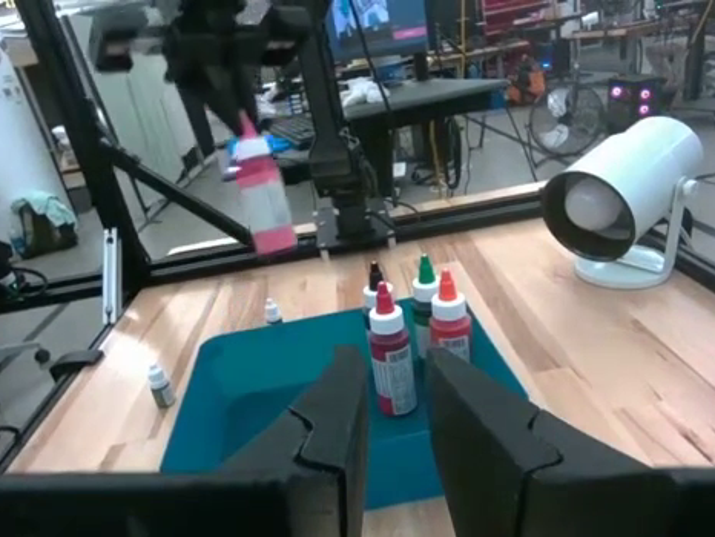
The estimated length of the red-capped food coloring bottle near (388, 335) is 5 in.
